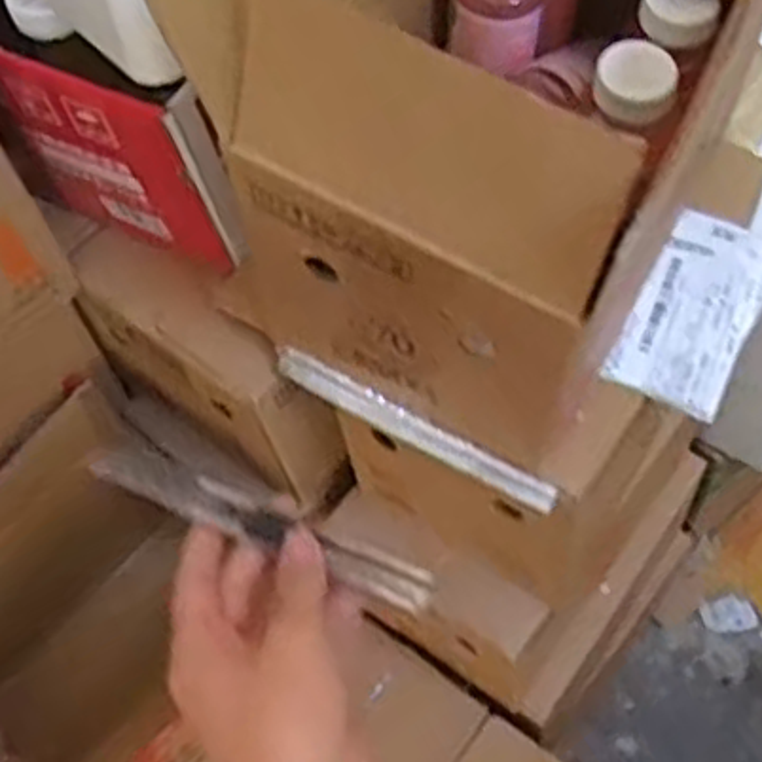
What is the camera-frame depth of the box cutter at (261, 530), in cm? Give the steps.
Opposite edges: (99, 457), (431, 598)
Real size across the line of sight: about 16.7 cm
Size in pixels = sqrt((431 - 99)^2 + (598 - 457)^2) = 361 px
Focal length: about 1090 px
Distance from the camera = focal length * real size / size in pixels = 1090 * 16.7 / 361 = 50.4 cm
